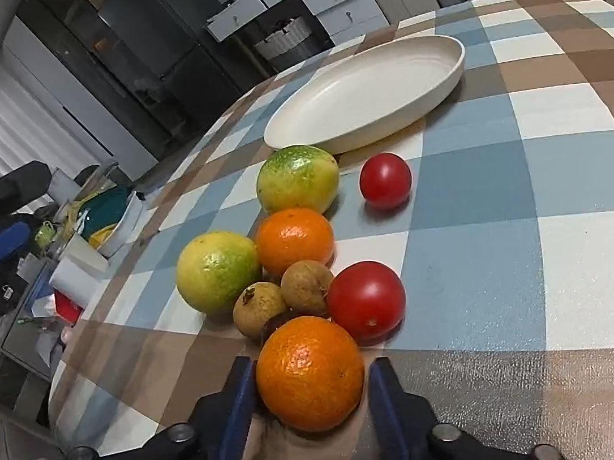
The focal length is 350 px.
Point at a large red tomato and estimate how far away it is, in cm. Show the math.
Position in the image: (366, 300)
Opposite edges: (340, 272), (396, 328)
Size in the image = sqrt((396 - 340)**2 + (328 - 272)**2) = 79 px
Real size ~ 3.5 cm
Depth = focal length * real size / size in the image = 350 * 3.5 / 79 = 15.5 cm
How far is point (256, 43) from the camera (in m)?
2.220
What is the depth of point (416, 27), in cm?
44.3
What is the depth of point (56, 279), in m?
0.744
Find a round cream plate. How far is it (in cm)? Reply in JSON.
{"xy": [368, 100], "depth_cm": 32.5}
